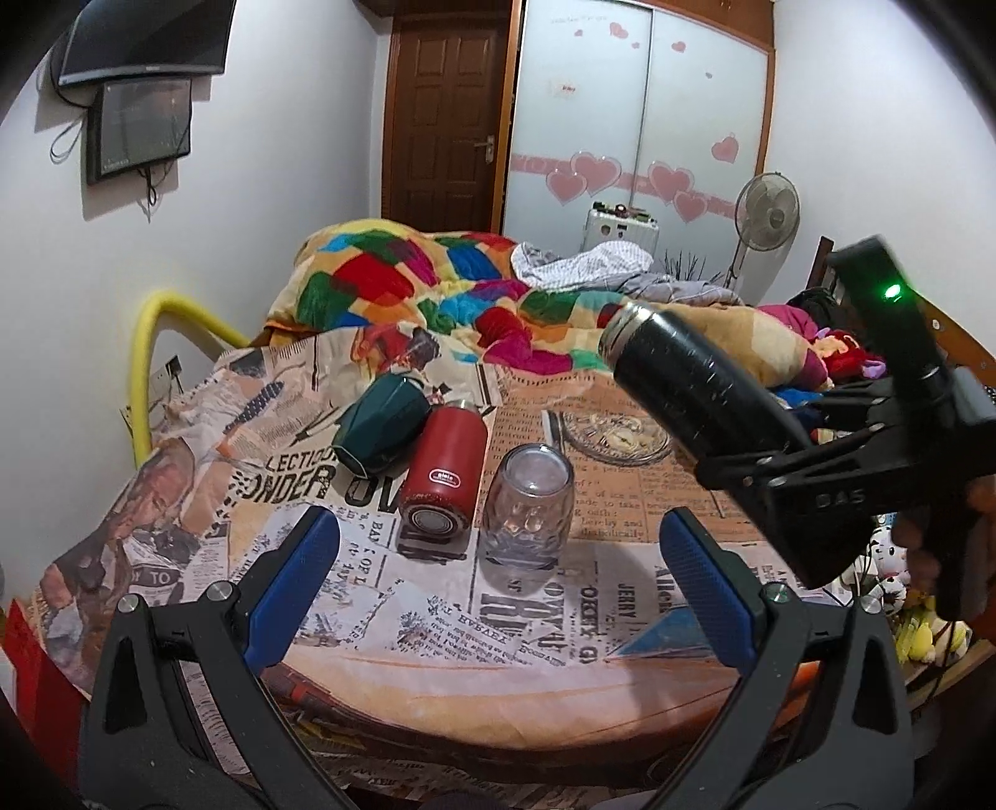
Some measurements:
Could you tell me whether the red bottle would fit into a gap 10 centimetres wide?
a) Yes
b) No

a)

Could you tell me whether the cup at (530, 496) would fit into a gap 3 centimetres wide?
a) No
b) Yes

a)

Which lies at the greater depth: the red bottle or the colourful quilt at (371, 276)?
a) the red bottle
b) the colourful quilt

b)

